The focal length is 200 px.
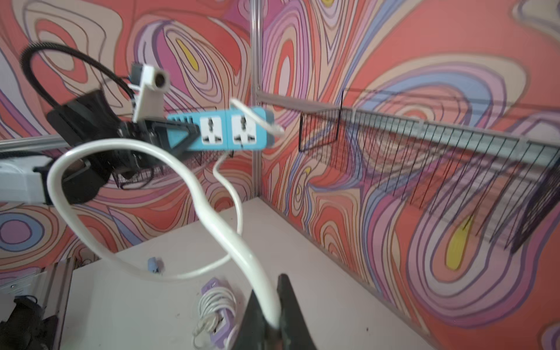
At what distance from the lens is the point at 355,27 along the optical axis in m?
0.507

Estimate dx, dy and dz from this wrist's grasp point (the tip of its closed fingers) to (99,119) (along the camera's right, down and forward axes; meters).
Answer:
(-0.265, -0.130, 0.207)

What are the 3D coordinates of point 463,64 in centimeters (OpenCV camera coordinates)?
(36.3, -19.4, 36.8)

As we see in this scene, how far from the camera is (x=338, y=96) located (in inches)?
23.02

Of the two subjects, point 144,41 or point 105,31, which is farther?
point 144,41

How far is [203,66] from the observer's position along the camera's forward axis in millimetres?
698

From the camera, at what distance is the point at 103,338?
1.507ft

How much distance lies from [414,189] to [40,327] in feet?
3.084

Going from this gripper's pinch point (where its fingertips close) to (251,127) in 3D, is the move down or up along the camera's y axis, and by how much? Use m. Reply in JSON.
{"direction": "up", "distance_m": 0.107}

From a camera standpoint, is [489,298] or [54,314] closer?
[489,298]

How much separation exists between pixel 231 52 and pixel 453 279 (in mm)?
917

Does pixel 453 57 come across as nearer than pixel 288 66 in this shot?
Yes

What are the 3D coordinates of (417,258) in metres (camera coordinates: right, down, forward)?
(0.383, 0.203, 0.509)

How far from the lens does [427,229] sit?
47.6cm

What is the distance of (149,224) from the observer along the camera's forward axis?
77.2 cm

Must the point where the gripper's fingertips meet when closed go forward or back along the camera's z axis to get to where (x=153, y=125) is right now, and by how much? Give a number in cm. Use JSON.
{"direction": "forward", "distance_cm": 18.9}

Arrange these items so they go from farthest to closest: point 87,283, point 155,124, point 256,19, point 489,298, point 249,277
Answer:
1. point 256,19
2. point 87,283
3. point 489,298
4. point 155,124
5. point 249,277

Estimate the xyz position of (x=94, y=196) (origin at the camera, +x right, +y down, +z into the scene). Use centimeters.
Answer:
(-29.5, 3.4, 32.8)

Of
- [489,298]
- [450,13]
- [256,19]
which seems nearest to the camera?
[450,13]

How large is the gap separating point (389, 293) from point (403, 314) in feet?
0.180

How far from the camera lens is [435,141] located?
385 millimetres

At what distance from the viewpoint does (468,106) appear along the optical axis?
374 mm

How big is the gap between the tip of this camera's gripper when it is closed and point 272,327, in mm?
28

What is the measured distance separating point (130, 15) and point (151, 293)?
0.730 metres

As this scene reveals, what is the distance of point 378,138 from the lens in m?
0.518

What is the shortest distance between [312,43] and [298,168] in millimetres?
400

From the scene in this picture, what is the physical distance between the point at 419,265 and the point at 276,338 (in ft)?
2.005
